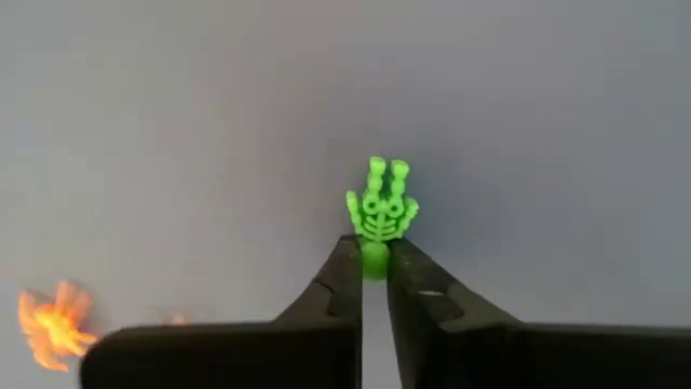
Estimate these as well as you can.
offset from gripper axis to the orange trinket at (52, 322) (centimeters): left 13.0 and down 4.3
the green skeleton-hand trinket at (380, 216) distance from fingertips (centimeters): 1.5
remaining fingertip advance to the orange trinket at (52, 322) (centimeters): 1.8
